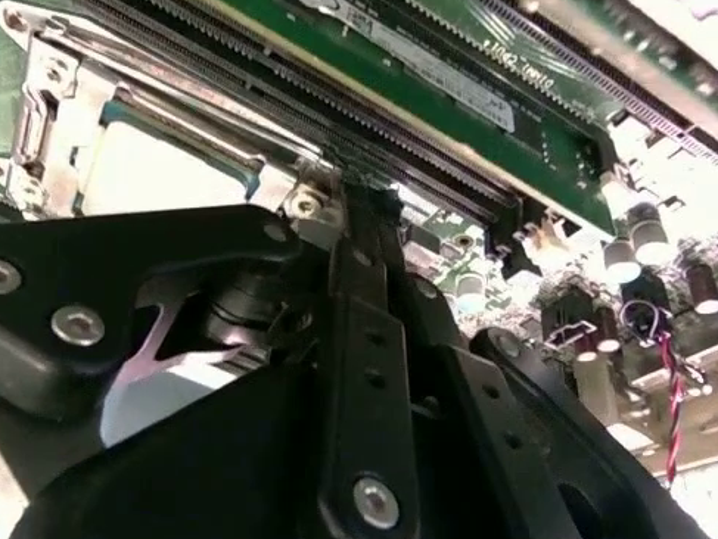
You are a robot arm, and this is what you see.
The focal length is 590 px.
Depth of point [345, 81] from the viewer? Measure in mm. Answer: About 94 mm from the camera.
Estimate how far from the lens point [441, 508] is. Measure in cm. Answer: The camera is 7.6 cm from point [441, 508].
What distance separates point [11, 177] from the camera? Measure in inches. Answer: I'd estimate 6.3 in.
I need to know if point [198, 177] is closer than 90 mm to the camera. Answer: no
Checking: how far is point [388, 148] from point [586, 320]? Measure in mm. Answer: About 76 mm.
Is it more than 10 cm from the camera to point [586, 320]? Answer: yes
